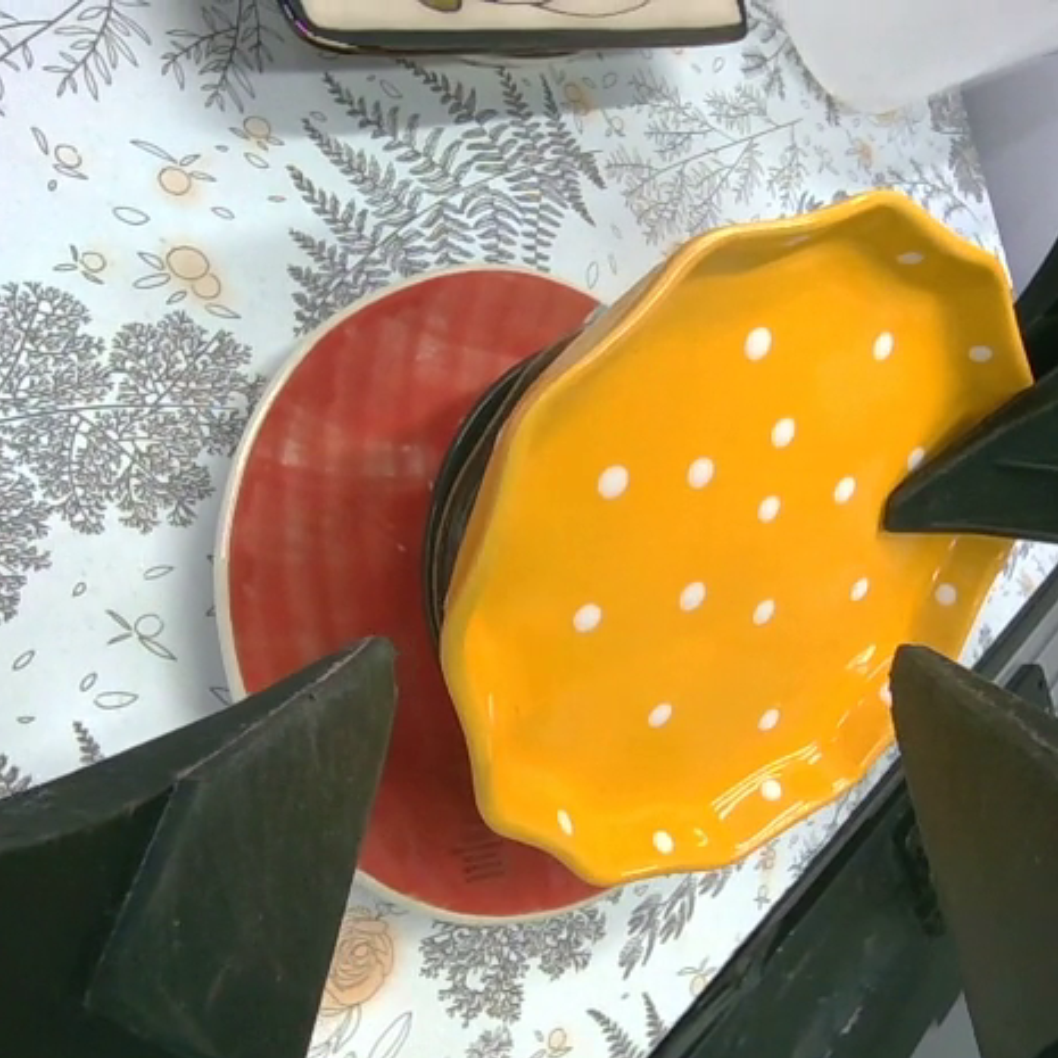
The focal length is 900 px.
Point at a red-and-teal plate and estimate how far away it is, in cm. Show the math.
Position in the image: (337, 501)
Opposite edges: (408, 285), (411, 895)
Span in the image = sqrt((411 - 408)^2 + (895 - 285)^2) = 610 px
True span: about 18.3 cm
Distance from the camera = focal length * true span / span in the image = 900 * 18.3 / 610 = 27.0 cm
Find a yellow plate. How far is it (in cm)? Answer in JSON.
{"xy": [713, 547], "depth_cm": 23.3}
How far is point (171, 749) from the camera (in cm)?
9.5
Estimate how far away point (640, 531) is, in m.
0.216
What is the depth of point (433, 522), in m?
0.253
